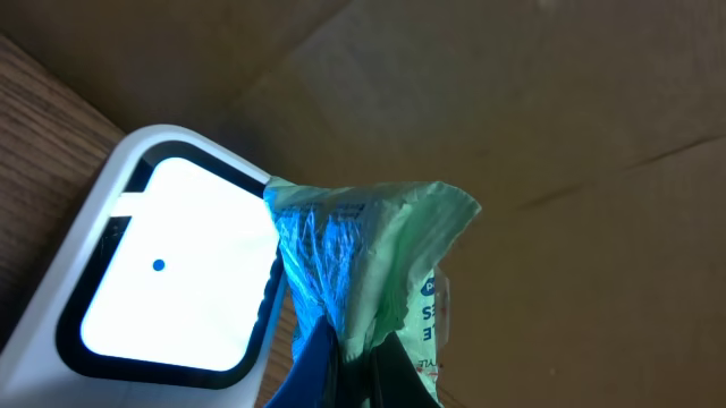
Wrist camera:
**Question:** How much distance separates the camera from the spot at 568,58 (inches)? No need to be exact. Spell it out.
**Answer:** Six inches.

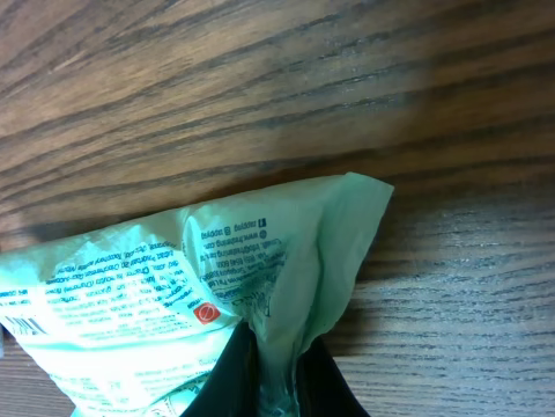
**Question:** How much distance separates the camera from the spot at 515,395 (inches)? No need to be exact. Spell it out.
**Answer:** Four inches.

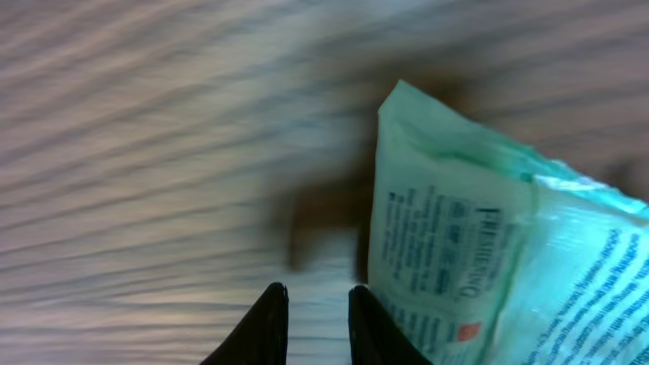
**Question:** How much distance separates the camera from the spot at 272,142 (inches)? No need to be exact. Spell it out.
**Answer:** Four inches.

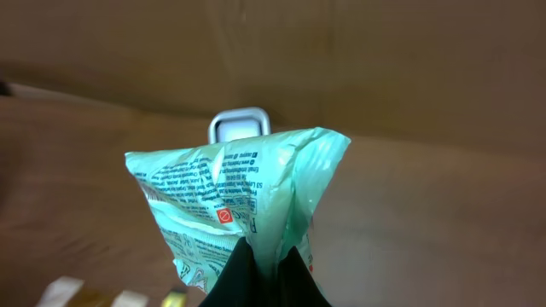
**Question:** How much distance separates the camera from the spot at 398,204 (inches)? No need to be exact. Spell it out.
**Answer:** Sixteen inches.

